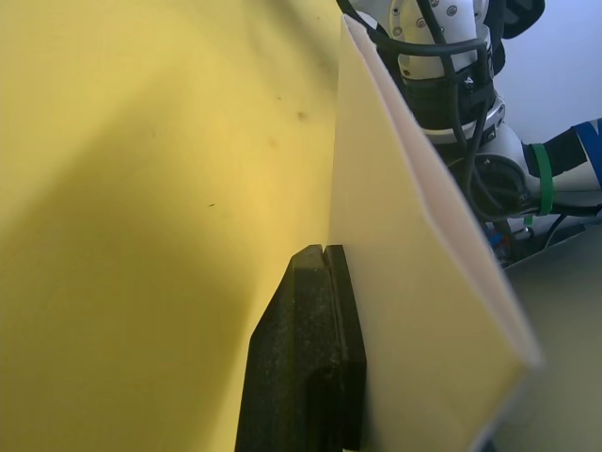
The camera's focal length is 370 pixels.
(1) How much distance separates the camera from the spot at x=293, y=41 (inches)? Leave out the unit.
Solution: 9.7
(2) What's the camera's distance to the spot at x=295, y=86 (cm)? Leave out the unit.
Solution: 23.0
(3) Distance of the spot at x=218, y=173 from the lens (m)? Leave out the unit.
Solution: 0.151
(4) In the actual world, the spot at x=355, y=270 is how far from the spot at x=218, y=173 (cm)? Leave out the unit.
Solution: 9.9
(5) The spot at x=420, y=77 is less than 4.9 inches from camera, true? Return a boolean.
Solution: False
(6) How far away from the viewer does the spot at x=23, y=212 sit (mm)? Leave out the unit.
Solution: 94
